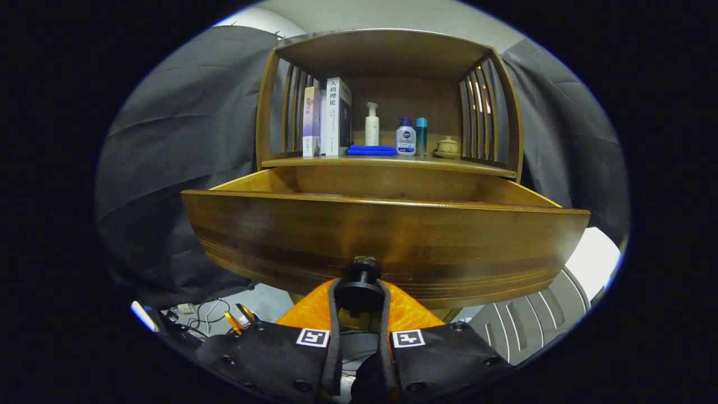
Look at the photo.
Prompt: From this vantage point, how far off is point (401, 149)?
Response: 510 mm

Prompt: From this vantage point, how far off is the small lidded jar seen at (448, 147)?
Response: 491 mm

Prompt: Distance of the folded blue cloth seen at (371, 150) relative to the wooden drawer seen at (387, 238)?
Response: 394 mm

